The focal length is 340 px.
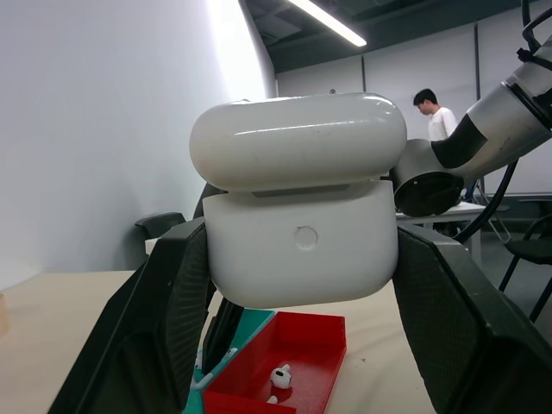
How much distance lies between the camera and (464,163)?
321mm

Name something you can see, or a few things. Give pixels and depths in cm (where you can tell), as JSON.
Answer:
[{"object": "person", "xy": [436, 117]}, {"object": "case", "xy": [299, 226], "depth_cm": 8.5}]

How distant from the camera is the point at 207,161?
0.079m

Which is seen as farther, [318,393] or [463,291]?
[318,393]

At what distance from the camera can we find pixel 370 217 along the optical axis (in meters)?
0.085

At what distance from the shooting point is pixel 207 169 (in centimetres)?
8.0

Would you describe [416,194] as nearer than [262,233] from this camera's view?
No

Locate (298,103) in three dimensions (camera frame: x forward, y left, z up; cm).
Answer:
(7.9, -0.6, 2.5)

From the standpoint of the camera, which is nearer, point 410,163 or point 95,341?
point 95,341

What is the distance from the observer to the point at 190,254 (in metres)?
0.078

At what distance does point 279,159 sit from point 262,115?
0.43 inches

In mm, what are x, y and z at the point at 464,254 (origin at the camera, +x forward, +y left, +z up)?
(71, -41, -10)

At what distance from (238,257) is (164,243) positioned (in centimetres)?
1.9

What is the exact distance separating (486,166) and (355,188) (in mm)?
294

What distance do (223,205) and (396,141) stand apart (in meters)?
0.045

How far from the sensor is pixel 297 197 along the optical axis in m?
0.087

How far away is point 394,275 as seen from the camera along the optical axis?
0.096 m

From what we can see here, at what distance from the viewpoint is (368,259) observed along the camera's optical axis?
0.278 ft
